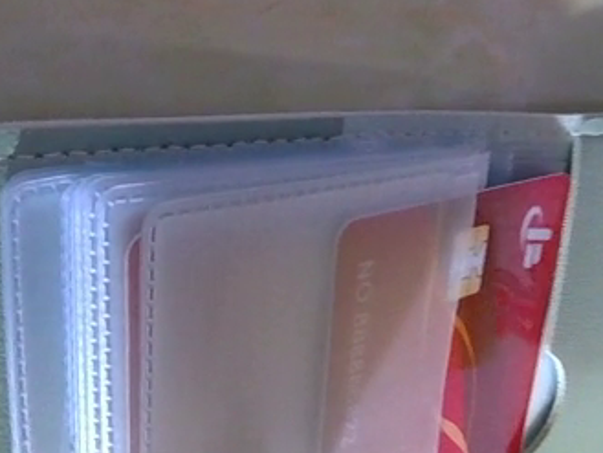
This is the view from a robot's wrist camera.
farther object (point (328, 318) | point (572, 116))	point (572, 116)
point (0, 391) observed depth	8 centimetres
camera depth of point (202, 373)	8 centimetres
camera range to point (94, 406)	8 centimetres
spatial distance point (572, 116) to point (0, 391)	9 centimetres
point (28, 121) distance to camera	8 centimetres
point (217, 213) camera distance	8 centimetres
